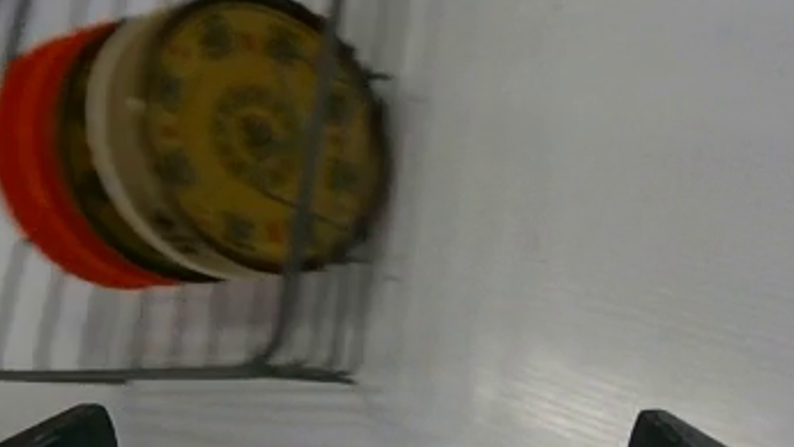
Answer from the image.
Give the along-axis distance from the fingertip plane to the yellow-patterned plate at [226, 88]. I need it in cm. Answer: 30.4 cm.
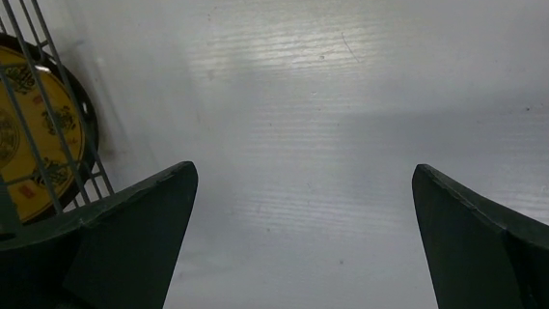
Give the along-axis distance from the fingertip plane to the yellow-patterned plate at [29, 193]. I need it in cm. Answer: 5.8 cm.
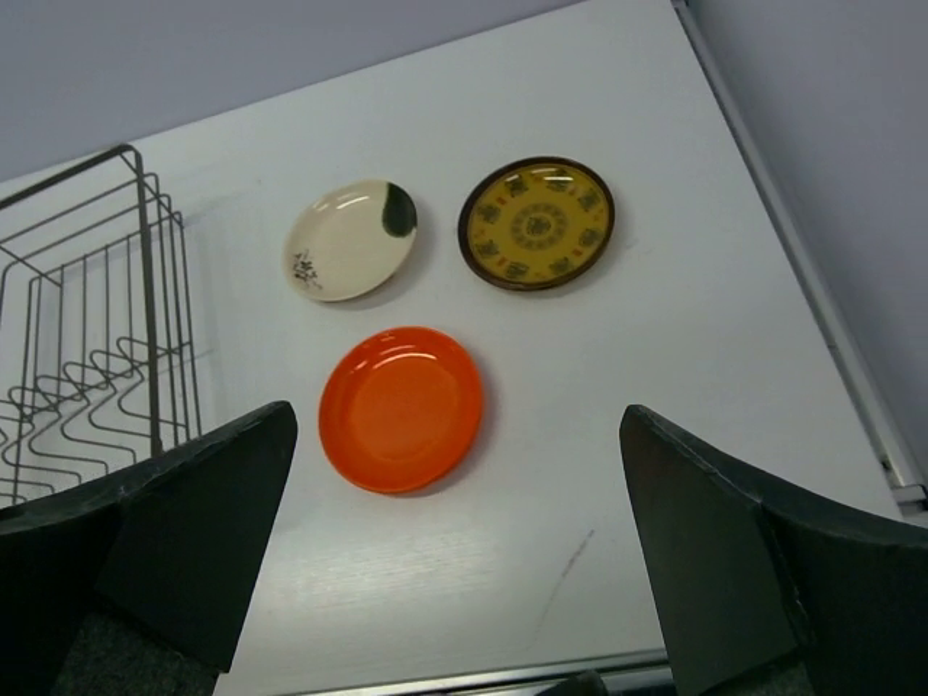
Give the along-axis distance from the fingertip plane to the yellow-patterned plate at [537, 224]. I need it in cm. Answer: 37.5 cm.
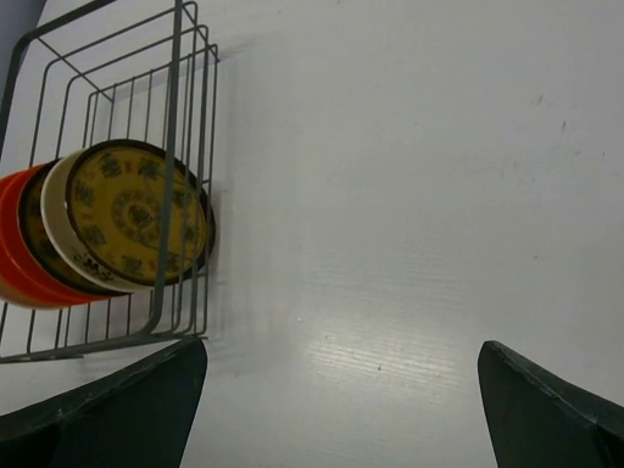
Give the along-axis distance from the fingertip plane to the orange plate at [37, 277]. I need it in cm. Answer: 21.5 cm.
